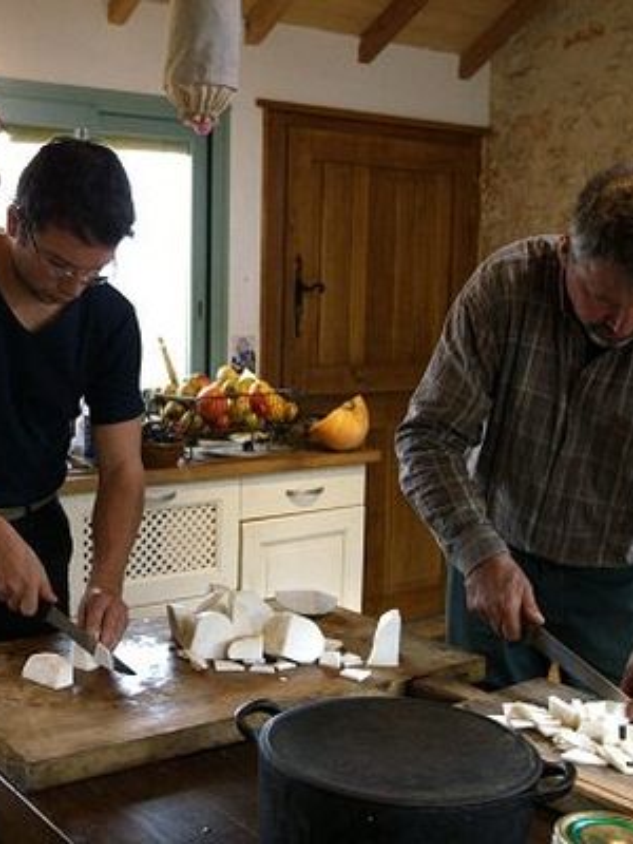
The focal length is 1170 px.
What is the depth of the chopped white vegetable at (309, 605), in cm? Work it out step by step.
Edge pixels: (274, 601), (338, 604)
Real span ≈ 9.9 cm
Span in the image = sqrt((338 - 274)^2 + (604 - 601)^2) = 64 px
Depth = focal length * real span / span in the image = 1170 * 9.9 / 64 = 181.0 cm
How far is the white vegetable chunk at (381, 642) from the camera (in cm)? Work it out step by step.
Edge pixels: (391, 608), (386, 668)
Real span ≈ 8.1 cm
Span in the image = sqrt((391 - 386)^2 + (668 - 608)^2) = 60 px
Depth = focal length * real span / span in the image = 1170 * 8.1 / 60 = 157.9 cm
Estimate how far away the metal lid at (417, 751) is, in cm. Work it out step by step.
Edge pixels: (255, 735), (543, 764)
Real span ≈ 24.5 cm
Span in the image = sqrt((543 - 255)^2 + (764 - 735)^2) = 289 px
Depth = focal length * real span / span in the image = 1170 * 24.5 / 289 = 99.2 cm
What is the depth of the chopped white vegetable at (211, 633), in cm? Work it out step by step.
Edge pixels: (211, 610), (211, 660)
Real span ≈ 6.7 cm
Span in the image = 660 - 610 = 50 px
Depth = focal length * real span / span in the image = 1170 * 6.7 / 50 = 156.8 cm
